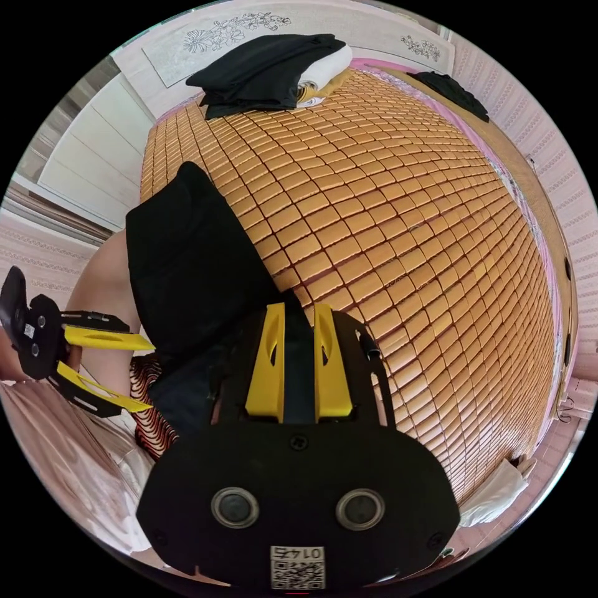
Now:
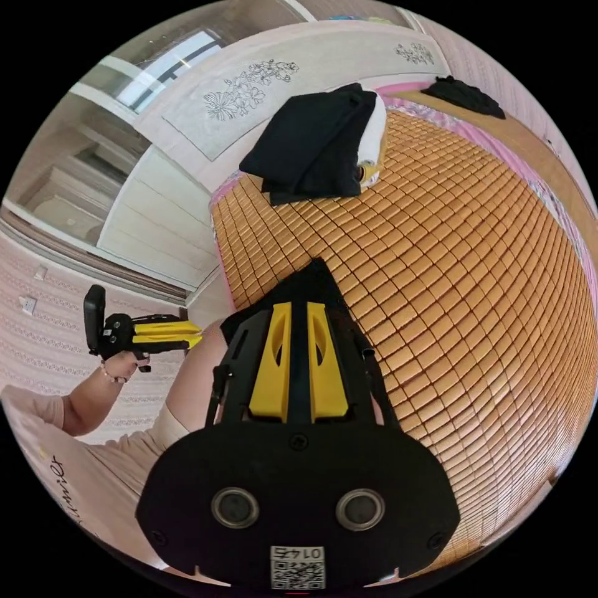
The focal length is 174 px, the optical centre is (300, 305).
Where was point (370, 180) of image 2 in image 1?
[310, 102]
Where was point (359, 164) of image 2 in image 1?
[300, 83]
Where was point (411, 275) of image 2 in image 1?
[330, 175]
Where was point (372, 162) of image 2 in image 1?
[316, 86]
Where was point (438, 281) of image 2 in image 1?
[362, 187]
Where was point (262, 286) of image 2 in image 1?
hidden
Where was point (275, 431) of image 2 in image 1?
on the gripper
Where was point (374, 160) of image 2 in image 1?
[319, 85]
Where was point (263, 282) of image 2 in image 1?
hidden
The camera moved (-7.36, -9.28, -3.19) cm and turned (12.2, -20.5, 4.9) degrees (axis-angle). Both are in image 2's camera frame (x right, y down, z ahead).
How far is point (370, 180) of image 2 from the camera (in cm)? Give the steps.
Same point in image 1: (310, 102)
Lens distortion: too large to triangulate
Depth ≈ 29.2 cm
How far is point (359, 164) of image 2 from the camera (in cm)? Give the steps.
Same point in image 1: (300, 83)
Lens distortion: too large to triangulate
Depth ≈ 26.0 cm
